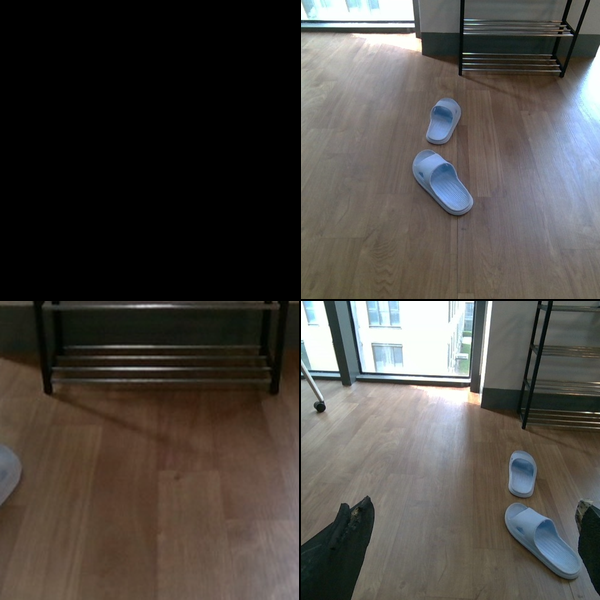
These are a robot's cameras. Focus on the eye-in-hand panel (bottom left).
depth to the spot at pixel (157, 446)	42.9 inches
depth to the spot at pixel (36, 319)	50.9 inches
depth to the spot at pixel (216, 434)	44.5 inches
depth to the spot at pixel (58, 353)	57.4 inches
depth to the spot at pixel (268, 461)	41.2 inches
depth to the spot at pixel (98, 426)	45.4 inches
